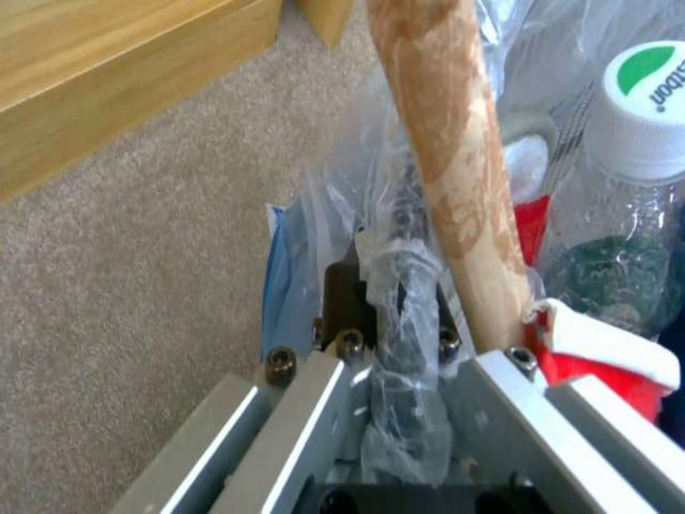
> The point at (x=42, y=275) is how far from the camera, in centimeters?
The point at (x=42, y=275) sits about 33.9 centimeters away.
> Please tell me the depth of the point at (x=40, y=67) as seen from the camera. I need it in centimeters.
I'd estimate 30.2 centimeters.
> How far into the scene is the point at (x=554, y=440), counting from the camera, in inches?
The depth is 2.6 inches.
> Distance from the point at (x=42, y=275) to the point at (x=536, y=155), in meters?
I'd say 0.429 meters.
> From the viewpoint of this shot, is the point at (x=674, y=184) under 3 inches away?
Nope.
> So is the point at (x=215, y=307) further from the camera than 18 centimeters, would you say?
Yep.
